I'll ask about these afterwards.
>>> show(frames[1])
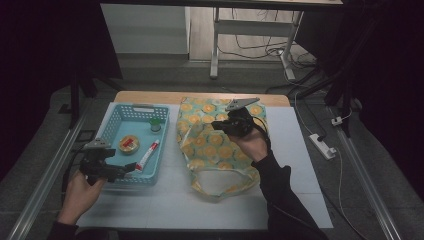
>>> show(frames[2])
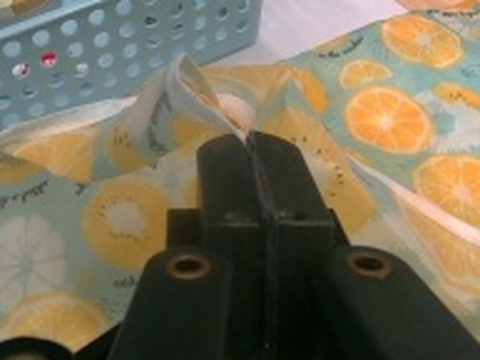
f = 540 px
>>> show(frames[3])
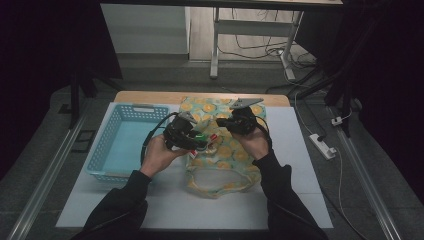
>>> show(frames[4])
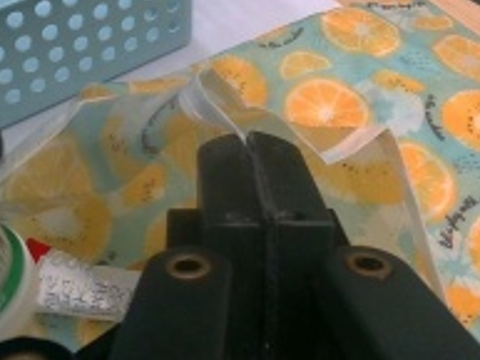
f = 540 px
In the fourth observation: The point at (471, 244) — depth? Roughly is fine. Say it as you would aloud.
Two hundred sixty-one millimetres.
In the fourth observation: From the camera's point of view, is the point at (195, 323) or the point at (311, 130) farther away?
The point at (311, 130).
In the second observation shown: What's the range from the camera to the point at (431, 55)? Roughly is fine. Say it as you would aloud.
Three hundred thirty-nine millimetres.
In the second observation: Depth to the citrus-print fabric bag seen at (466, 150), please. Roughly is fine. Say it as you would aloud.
Three hundred one millimetres.
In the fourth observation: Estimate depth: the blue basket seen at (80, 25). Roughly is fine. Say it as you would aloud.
Two hundred seventy-three millimetres.
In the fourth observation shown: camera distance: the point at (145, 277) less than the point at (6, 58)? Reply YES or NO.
YES.
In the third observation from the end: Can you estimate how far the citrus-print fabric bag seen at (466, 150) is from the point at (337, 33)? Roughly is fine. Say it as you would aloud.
One hundred eighteen millimetres.
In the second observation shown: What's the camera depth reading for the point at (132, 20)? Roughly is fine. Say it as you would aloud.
Two hundred seventy-one millimetres.
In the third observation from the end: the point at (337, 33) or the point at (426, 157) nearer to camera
The point at (426, 157).
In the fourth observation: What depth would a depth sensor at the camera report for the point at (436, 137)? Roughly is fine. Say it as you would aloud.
Two hundred ninety-six millimetres.
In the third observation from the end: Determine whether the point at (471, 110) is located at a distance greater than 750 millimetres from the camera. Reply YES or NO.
NO.
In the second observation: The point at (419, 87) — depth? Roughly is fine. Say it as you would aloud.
Three hundred twenty-five millimetres.
